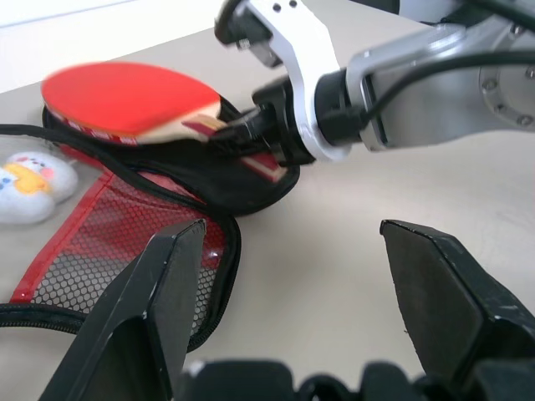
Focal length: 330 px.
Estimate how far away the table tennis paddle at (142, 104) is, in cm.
29.8
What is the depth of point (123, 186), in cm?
26.7
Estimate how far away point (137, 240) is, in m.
0.236
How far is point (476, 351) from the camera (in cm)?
6.2
